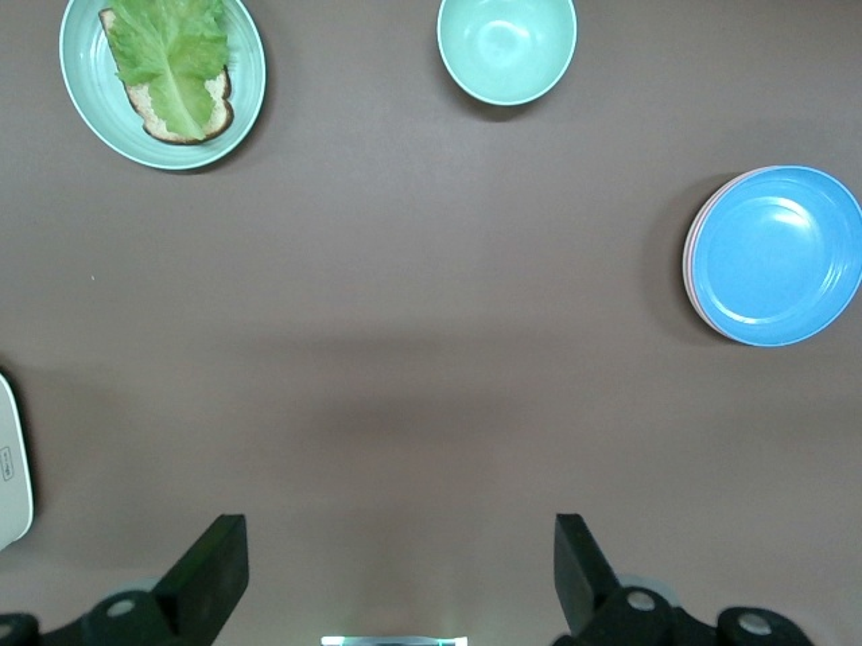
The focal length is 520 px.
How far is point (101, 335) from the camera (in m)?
0.592
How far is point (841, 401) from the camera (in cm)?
64.0
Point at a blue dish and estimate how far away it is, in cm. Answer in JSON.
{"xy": [507, 50], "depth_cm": 53.7}
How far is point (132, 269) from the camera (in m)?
0.579
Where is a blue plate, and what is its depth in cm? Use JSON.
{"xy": [776, 249], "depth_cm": 59.0}
